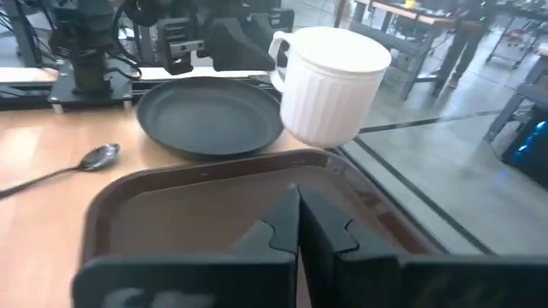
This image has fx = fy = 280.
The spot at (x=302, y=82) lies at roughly 0.234 m from the camera.
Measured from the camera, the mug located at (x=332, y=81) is 0.220 m away.
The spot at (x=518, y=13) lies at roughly 4.090 m from the camera.
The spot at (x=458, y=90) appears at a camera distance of 3.910 m.
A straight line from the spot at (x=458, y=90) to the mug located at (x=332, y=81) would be 4.575 m long.
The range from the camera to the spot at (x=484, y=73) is 4.426 m.
